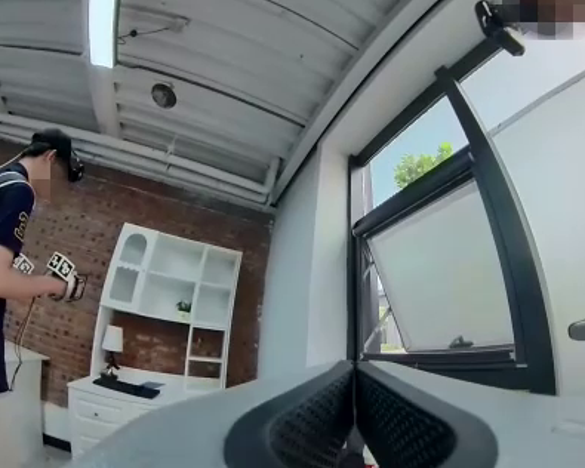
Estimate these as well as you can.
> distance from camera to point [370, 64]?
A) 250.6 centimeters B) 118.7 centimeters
B)
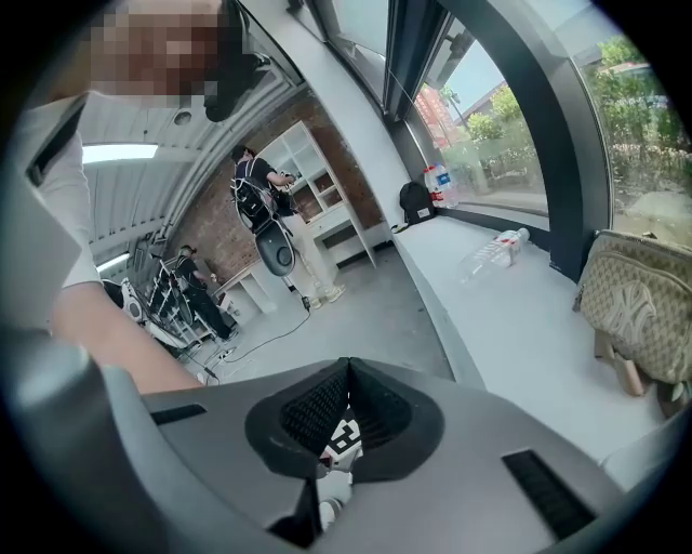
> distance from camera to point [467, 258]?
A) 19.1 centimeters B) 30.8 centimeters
B)
